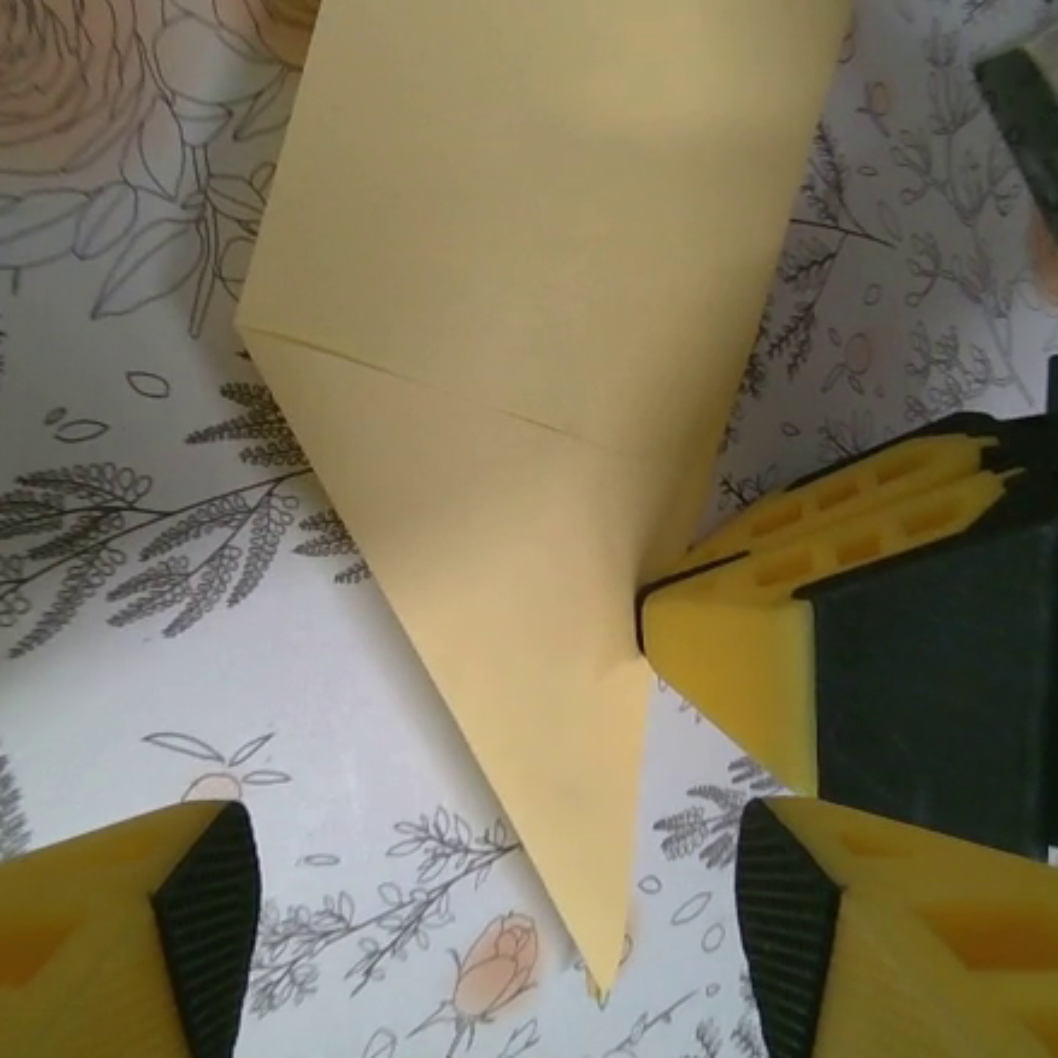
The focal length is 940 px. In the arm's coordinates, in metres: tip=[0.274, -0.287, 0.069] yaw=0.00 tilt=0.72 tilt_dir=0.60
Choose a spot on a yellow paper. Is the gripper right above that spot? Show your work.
Yellow paper: at (557, 112)
Spot straight below the gripper: (283, 716)
Offset right in the picture ≈ 0.044 m
Offset up in the picture ≈ 0.090 m
Picture right, in the arm's axes = (cos(yaw), sin(yaw)) = (cos(0.00), sin(0.00)) = (1.000, 0.000)
Picture up, in the arm's axes = (-sin(yaw), cos(yaw)) = (0.000, 1.000)
Move = offset right × picture right + offset up × picture up = 0.044 × (1.000, 0.000) + 0.090 × (0.000, 1.000) = (0.044, 0.090) m
Goal = tip + move = (0.274, -0.287) + (0.044, 0.090) = (0.318, -0.197) m
Length of the move = √(0.044² + 0.090²) = 0.100 m
Lined up (within 0.02 m)? 0.100 ≥ 0.02, so no
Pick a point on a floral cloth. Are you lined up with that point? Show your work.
Floral cloth: at (32, 582)
Spot straight below the gripper: (283, 716)
Offset right in the picture ≈ -0.033 m
Offset up in the picture ≈ 0.023 m
Picture right, in the arm's axes = (cos(yaw), sin(yaw)) = (cos(0.00), sin(0.00)) = (1.000, 0.000)
Picture up, in the arm's axes = (-sin(yaw), cos(yaw)) = (0.000, 1.000)
Move = offset right × picture right + offset up × picture up = -0.033 × (1.000, 0.000) + 0.023 × (0.000, 1.000) = (-0.033, 0.023) m
Goal = tip + move = (0.274, -0.287) + (-0.033, 0.023) = (0.241, -0.264) m
Length of the move = √((-0.033)² + 0.023²) = 0.040 m
Lined up (within 0.02 m)? 0.040 ≥ 0.02, so no
